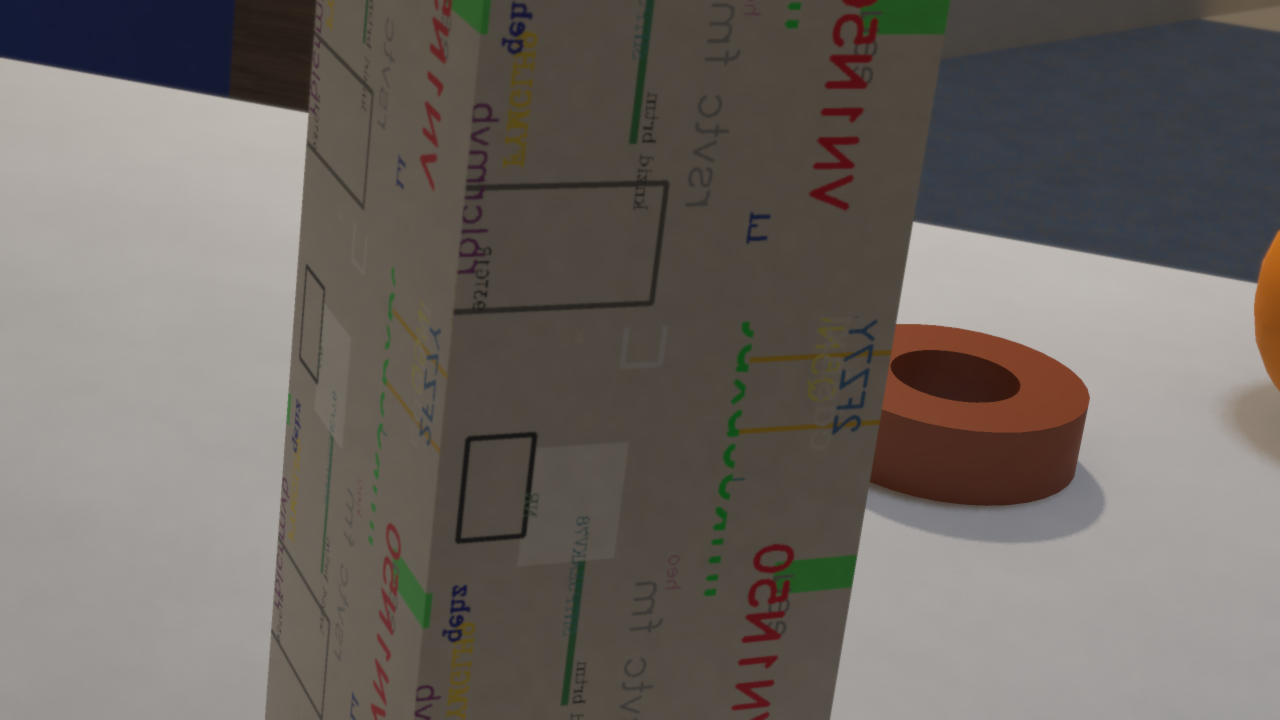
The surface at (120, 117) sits eight hundred five millimetres from the camera.
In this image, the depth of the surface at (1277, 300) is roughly six hundred sixty-one millimetres.
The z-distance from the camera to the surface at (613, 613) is three hundred ninety-seven millimetres.
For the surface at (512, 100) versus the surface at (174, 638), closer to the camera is the surface at (512, 100).
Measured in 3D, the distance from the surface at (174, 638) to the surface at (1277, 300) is three hundred millimetres.
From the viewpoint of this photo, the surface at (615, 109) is three hundred sixty-three millimetres away.
